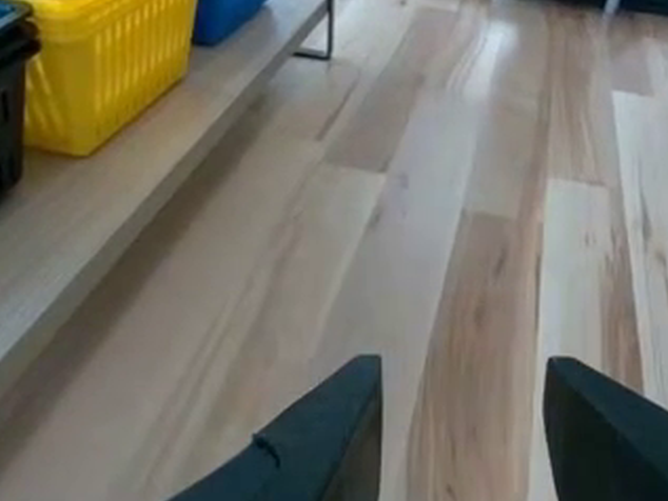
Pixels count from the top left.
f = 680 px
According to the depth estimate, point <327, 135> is 15.9 inches from the camera.
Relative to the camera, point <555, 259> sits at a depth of 12.6 inches.
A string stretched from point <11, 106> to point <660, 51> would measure 19.9 inches.
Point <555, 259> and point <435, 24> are 12.2 inches apart.
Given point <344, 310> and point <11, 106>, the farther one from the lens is point <344, 310>.
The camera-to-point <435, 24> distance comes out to 22.1 inches.
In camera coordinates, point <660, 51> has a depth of 21.7 inches.
